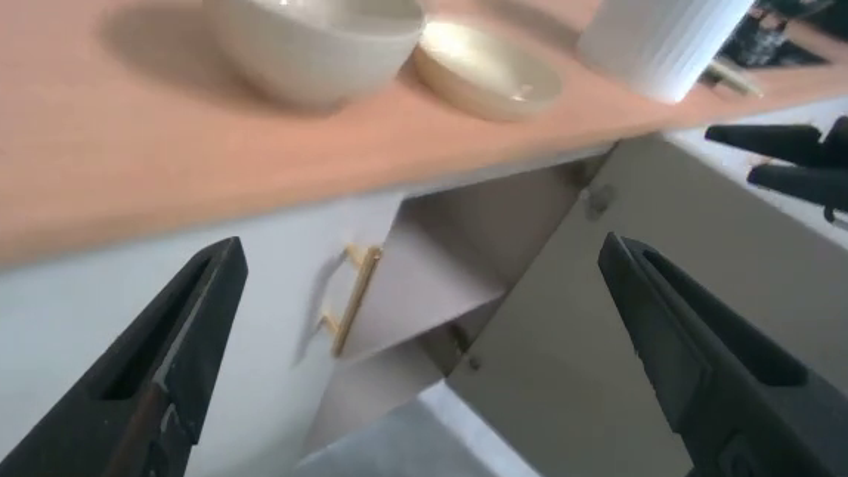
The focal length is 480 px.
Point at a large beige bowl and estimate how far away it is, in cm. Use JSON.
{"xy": [318, 50], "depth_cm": 25.3}
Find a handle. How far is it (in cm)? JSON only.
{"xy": [364, 257], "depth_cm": 37.2}
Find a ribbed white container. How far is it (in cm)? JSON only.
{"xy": [652, 42], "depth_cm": 54.2}
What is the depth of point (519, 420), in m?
0.869
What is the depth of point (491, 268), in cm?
82.9
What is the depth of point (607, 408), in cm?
73.2
